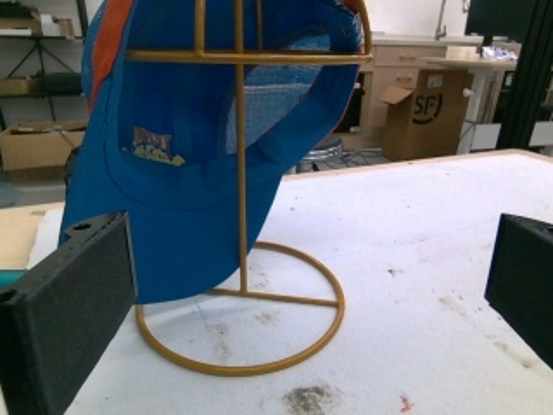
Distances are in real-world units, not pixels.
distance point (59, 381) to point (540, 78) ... 163 centimetres
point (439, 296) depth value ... 30 centimetres
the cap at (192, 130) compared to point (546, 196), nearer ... the cap at (192, 130)
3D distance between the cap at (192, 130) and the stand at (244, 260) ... 10 centimetres
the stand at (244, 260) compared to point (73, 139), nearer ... the stand at (244, 260)
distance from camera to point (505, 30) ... 261 centimetres
